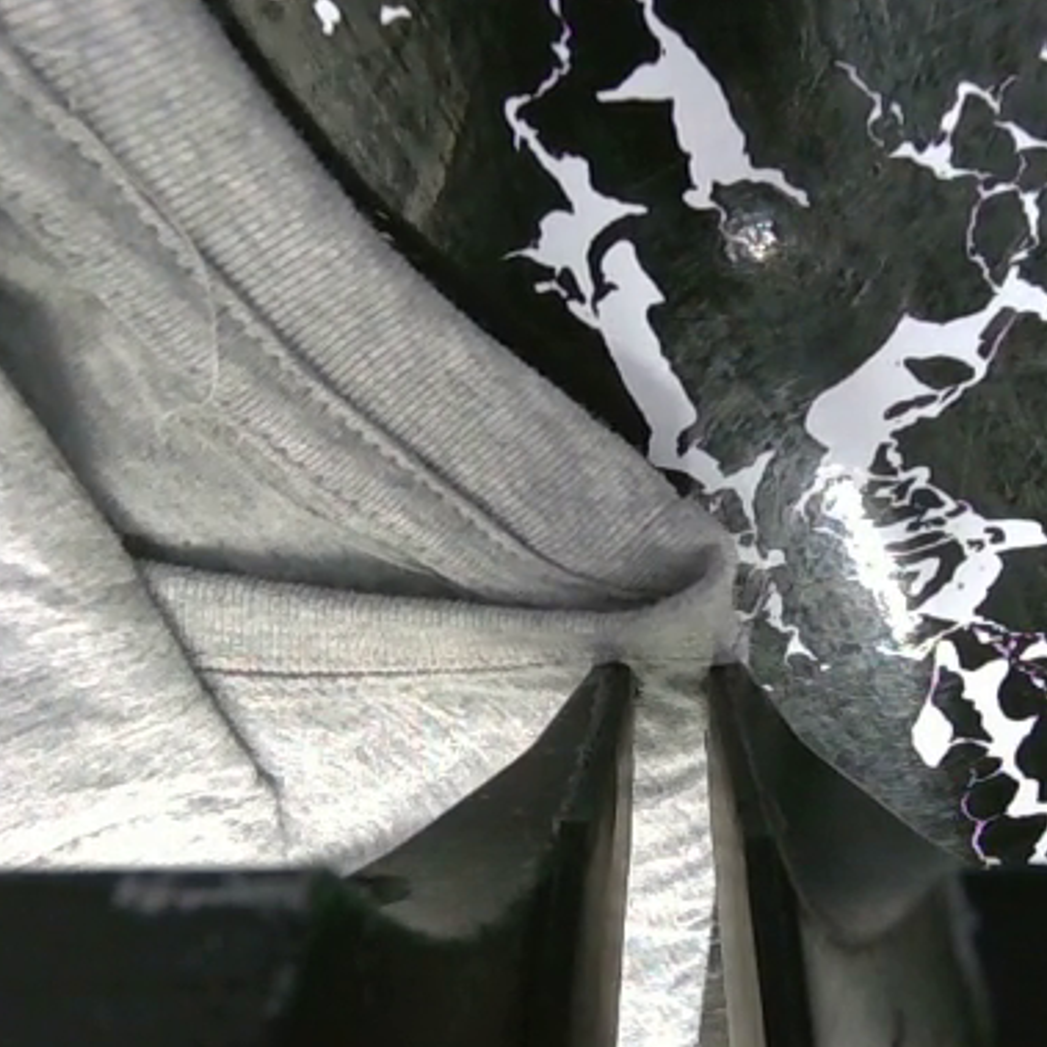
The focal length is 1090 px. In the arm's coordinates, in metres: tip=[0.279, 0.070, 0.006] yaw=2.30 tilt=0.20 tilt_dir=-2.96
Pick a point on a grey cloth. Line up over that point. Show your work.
Grey cloth: at (393, 545)
Going straight down, the gripper lands at: (664, 685)
Error right in the picture ≈ -0.030 m
Error up in the picture ≈ 0.031 m
Picture right, in the arm's axes = (cos(yaw), sin(yaw)) = (cos(2.30), sin(2.30)) = (-0.666, 0.746)
Picture up, in the arm's axes = (-sin(yaw), cos(yaw)) = (-0.746, -0.666)
Move = error right × picture right + error up × picture up = -0.030 × (-0.666, 0.746) + 0.031 × (-0.746, -0.666) = (-0.003, -0.043) m
New position = tip + move = (0.279, 0.070) + (-0.003, -0.043) = (0.276, 0.027) m
Distance to move = √((-0.003)² + (-0.043)²) = 0.043 m
Lined up to begin with (within 0.02 m)? 0.043 ≥ 0.02, so no
